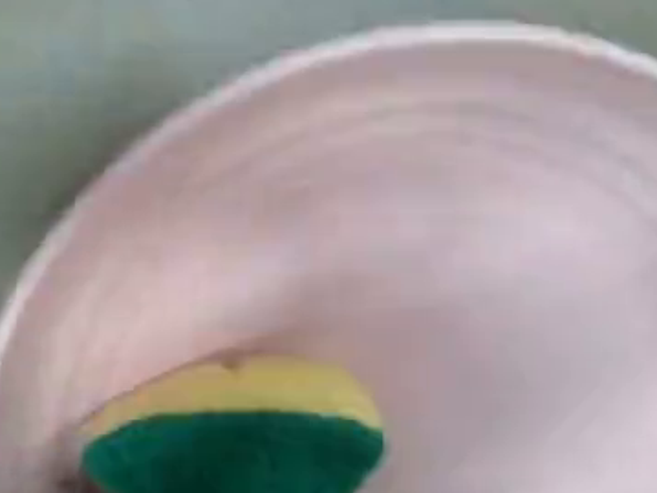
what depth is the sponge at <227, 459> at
128 millimetres

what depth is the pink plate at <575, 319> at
167 millimetres

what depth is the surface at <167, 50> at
149 millimetres

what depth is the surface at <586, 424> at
171 millimetres

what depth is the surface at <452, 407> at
168 millimetres

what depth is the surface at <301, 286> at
158 millimetres

